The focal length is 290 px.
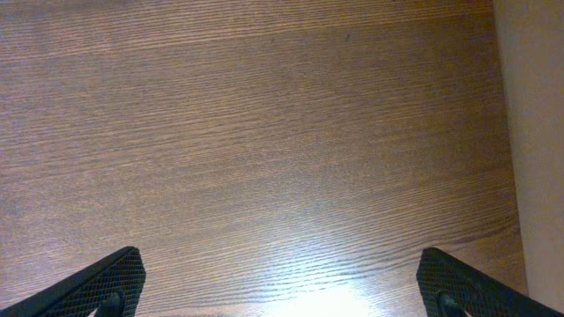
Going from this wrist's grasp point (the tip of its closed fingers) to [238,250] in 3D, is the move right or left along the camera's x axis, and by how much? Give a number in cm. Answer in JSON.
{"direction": "left", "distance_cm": 4.1}

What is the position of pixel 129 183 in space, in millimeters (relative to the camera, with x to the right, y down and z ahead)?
(-141, 25, 266)

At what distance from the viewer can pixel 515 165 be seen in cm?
35.0

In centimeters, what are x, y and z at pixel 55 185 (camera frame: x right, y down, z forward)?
(-20.1, 2.5, 25.5)

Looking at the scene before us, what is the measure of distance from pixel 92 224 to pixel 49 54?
0.16 m

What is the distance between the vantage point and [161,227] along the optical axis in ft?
0.89

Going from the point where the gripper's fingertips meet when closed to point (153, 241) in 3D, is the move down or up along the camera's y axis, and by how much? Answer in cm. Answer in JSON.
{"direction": "down", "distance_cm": 4.6}

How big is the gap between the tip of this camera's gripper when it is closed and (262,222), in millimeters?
199

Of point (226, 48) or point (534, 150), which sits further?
point (534, 150)

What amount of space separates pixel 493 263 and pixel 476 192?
93mm

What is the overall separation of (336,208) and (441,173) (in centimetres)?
13.4

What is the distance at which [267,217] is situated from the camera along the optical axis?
292mm

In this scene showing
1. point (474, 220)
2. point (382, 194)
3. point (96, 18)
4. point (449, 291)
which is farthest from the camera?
point (474, 220)

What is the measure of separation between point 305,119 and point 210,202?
12.8cm

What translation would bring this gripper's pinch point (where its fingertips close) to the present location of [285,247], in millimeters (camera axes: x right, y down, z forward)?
(6, 59, 201)

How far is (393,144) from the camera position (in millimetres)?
317

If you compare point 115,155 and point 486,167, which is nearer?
point 115,155

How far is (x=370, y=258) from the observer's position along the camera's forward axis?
12.40 inches

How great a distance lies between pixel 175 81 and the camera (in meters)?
0.27

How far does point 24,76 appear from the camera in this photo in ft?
0.81

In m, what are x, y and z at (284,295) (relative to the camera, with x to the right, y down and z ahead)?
(0.005, 0.144, 0.297)

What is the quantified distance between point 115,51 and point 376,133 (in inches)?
10.73

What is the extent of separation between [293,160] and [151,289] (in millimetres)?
186

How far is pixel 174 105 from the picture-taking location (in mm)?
272

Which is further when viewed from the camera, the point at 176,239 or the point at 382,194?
the point at 382,194

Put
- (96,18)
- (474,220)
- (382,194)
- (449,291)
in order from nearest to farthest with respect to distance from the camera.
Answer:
(449,291) < (96,18) < (382,194) < (474,220)

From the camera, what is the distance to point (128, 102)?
26.4cm
